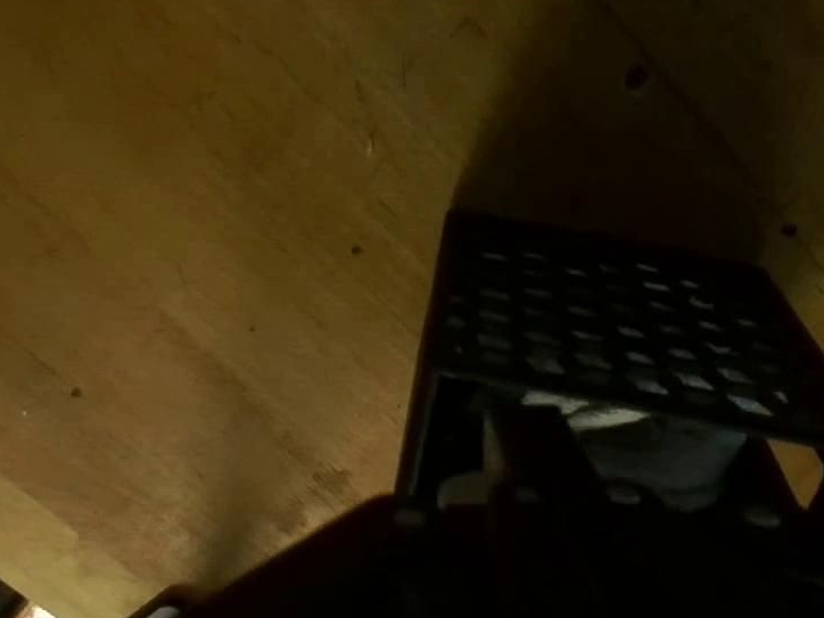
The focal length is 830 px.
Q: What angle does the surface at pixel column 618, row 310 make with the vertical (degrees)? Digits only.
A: 4
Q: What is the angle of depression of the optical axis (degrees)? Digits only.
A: 63
